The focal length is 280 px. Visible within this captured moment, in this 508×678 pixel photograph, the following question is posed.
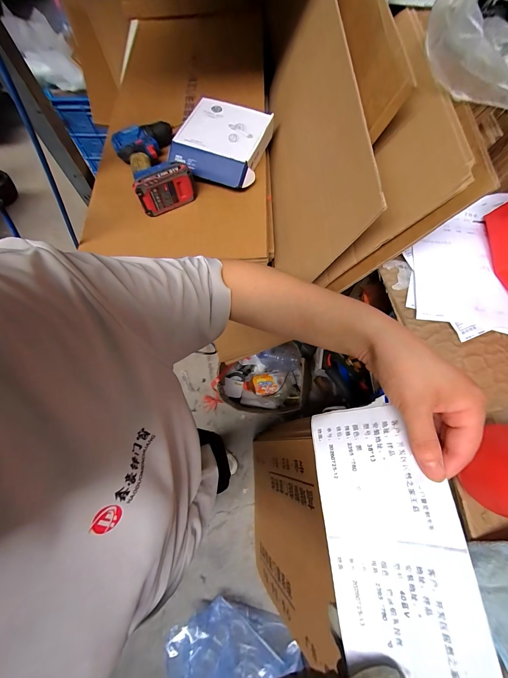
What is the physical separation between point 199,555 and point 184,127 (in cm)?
151.3

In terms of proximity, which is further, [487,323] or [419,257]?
[419,257]

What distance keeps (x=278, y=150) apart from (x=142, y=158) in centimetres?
37.1

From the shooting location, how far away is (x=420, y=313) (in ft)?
1.357

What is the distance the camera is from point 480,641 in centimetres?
17.3

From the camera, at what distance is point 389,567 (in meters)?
0.217

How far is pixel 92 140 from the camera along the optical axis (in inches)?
66.93

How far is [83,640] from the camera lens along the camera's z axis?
0.697ft

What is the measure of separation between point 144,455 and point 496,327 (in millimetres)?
487

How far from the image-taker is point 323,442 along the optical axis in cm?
26.6

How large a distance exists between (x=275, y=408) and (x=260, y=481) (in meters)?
0.296

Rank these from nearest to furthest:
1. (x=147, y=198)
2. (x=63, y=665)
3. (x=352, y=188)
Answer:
(x=63, y=665)
(x=147, y=198)
(x=352, y=188)

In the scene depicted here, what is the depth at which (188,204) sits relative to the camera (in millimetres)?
643

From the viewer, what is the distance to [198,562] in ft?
3.905

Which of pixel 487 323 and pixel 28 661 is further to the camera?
pixel 487 323

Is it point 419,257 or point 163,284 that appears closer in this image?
point 163,284

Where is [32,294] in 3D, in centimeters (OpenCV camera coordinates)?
(-13.4, -2.7, 17.0)

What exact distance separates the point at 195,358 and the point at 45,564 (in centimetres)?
130.2

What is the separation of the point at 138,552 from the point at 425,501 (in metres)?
0.244

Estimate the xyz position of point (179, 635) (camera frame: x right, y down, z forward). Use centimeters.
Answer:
(-29.2, 115.4, 110.1)

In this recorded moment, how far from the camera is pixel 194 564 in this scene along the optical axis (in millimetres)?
1187

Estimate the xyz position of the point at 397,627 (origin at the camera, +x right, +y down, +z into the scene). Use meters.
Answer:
(0.104, 0.209, 0.205)

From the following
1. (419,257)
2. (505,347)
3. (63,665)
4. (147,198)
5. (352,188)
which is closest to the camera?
(63,665)
